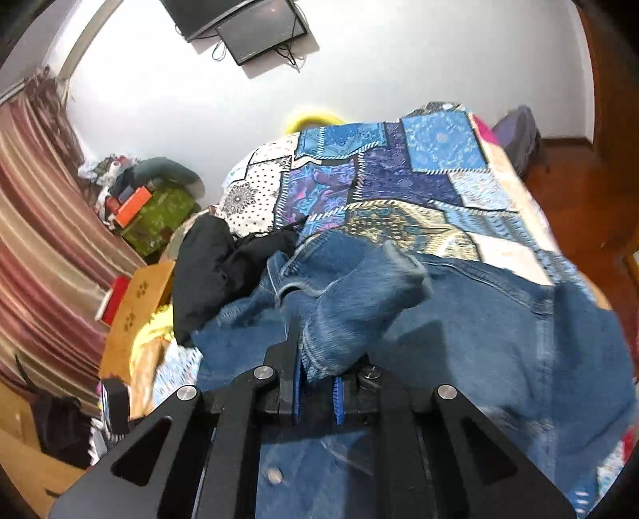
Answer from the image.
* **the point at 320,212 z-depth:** 16.8 in
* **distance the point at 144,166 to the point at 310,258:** 58.9 in
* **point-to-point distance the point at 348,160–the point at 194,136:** 50.0 in
